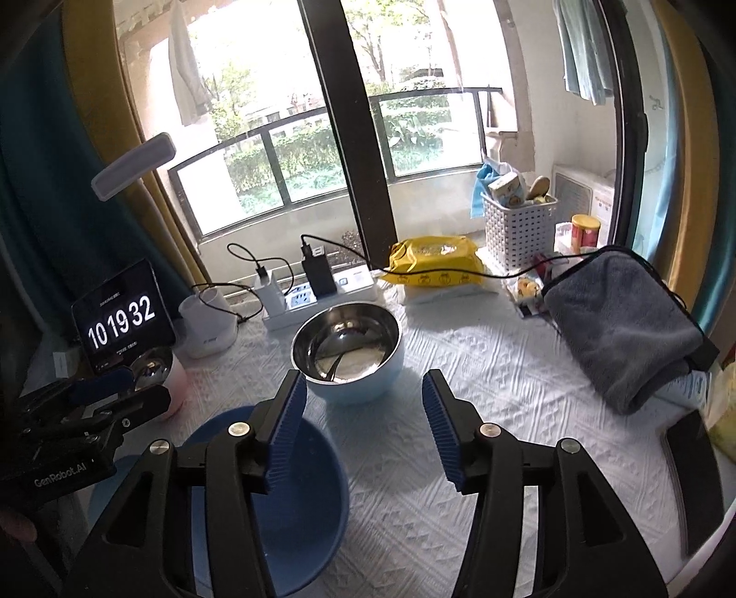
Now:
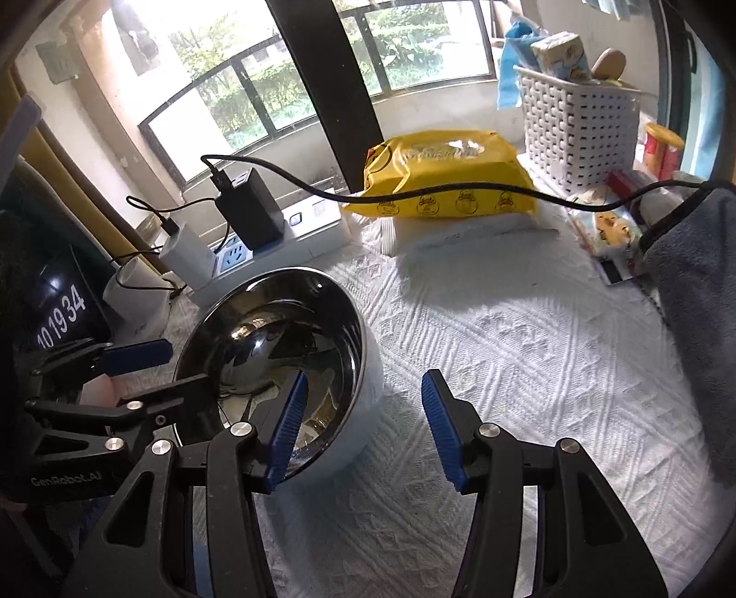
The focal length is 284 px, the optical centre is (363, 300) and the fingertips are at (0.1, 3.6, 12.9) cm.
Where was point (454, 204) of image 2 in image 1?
[438, 278]
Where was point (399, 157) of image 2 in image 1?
[410, 251]
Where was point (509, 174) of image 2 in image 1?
[468, 263]
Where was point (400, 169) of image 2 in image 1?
[411, 258]
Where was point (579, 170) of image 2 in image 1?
[513, 257]
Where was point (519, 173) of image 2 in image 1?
[474, 263]
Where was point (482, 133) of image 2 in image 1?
[456, 238]
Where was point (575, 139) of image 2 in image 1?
[509, 239]
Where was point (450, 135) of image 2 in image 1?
[439, 239]
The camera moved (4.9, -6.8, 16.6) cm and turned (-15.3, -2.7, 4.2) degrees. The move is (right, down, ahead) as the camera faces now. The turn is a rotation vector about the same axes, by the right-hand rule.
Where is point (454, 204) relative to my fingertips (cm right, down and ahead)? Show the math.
In image 1: (438, 278)
Lens distortion: too large to triangulate
Depth by eye: about 18.7 cm
Right of the camera: about 6.5 cm
Down from the camera: about -6.9 cm
Offset = (right, down, depth) - fingertips = (6.5, -6.9, 18.7) - (0.1, 3.6, 12.9) = (6.4, -10.5, 5.8) cm
Would the fingertips close on that exact spot? no
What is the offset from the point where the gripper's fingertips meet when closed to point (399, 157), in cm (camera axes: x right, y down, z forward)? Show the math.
In image 1: (410, 251)
Lens distortion: too large to triangulate
Depth by eye: about 19.6 cm
Right of the camera: about 2.7 cm
Down from the camera: about -11.0 cm
Offset = (right, down, depth) - fingertips = (2.7, -11.0, 19.6) - (0.1, 3.6, 12.9) = (2.6, -14.6, 6.7) cm
Would the fingertips close on that exact spot? no
